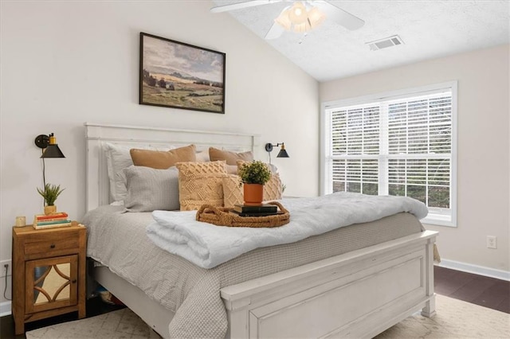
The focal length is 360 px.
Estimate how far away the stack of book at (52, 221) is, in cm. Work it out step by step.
Endpoints: (33, 225), (71, 220)
Physical span ≈ 26.9 cm
Span in pixels = √((71 - 33)² + (225 - 220)²) = 38 px
Depth = focal length × physical span / span in pixels = 360 × 26.9 / 38 = 254.8 cm
